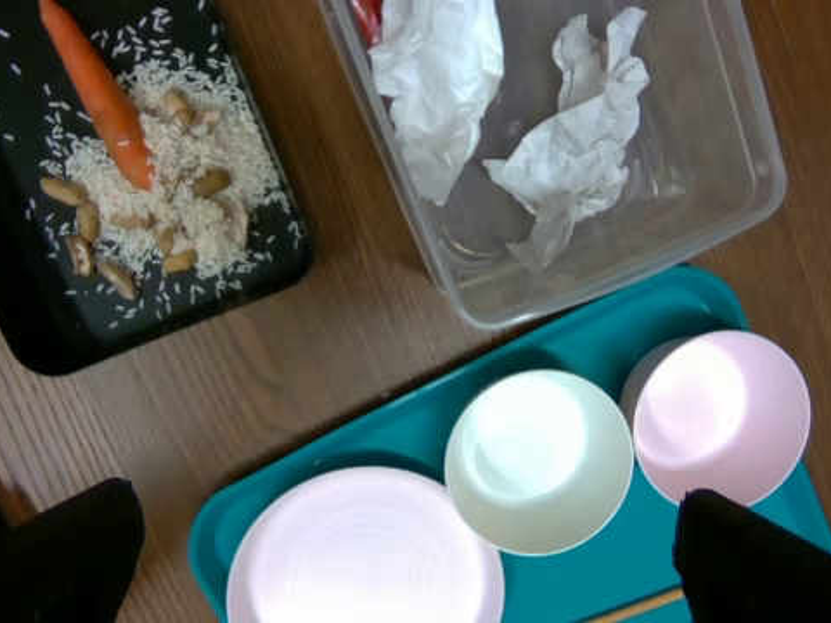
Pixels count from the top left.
How big a vertical shift, in the end effector's frame, aims the gripper at the carrot at (x=109, y=109), in centimeters? Number only. Use signs: + is up.
Answer:
3.6
gripper has to go right for the carrot at (x=109, y=109)?
Answer:
no
How far away from the viewer does the carrot at (x=109, y=109) sit, in centimeters? Number only.
Answer:
32.1
